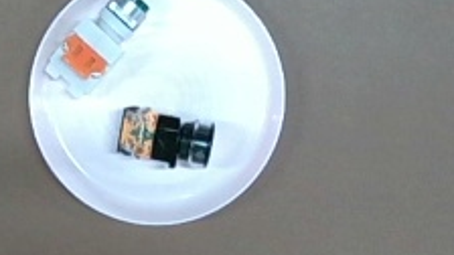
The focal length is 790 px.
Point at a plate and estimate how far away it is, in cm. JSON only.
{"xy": [201, 61], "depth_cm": 57.1}
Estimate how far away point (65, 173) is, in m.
0.583
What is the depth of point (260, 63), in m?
0.567
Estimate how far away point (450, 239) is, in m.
0.597
